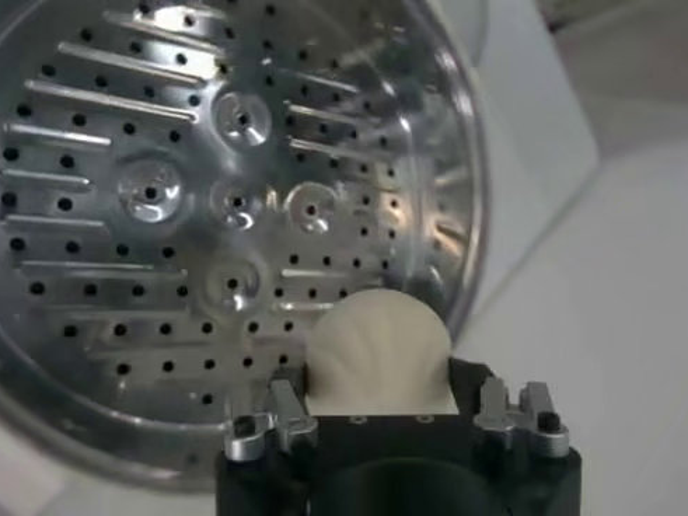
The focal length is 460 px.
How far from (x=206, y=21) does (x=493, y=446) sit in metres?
0.282

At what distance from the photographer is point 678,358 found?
40.5 cm

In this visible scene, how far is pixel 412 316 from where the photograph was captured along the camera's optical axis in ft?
0.751

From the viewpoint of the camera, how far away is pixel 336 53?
32.7 cm

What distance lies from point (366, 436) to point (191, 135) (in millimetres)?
213

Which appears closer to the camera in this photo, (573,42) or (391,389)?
(391,389)

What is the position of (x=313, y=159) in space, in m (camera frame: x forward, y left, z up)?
(0.321, 0.021, 0.068)

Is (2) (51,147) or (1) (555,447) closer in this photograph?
(1) (555,447)

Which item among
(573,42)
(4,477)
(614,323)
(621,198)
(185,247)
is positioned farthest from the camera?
(573,42)

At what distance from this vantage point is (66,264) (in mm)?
254

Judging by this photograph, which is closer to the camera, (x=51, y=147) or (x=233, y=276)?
(x=51, y=147)

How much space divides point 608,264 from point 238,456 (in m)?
0.530

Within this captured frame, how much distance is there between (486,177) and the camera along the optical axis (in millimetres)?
307

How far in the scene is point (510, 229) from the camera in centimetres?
61.3

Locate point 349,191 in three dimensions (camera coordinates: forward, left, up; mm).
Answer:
(334, -4, 48)

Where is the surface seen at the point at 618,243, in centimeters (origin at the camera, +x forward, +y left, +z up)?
(55.6, -33.9, 1.8)

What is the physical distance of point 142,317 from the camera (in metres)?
0.273

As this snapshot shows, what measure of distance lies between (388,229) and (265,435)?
218mm

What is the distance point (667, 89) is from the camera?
75.4 centimetres

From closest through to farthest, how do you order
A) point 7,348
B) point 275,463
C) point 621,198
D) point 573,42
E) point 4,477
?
1. point 275,463
2. point 4,477
3. point 7,348
4. point 621,198
5. point 573,42

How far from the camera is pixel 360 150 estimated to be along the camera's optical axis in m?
0.339

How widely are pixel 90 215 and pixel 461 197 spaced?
0.229 metres

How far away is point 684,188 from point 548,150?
172 mm
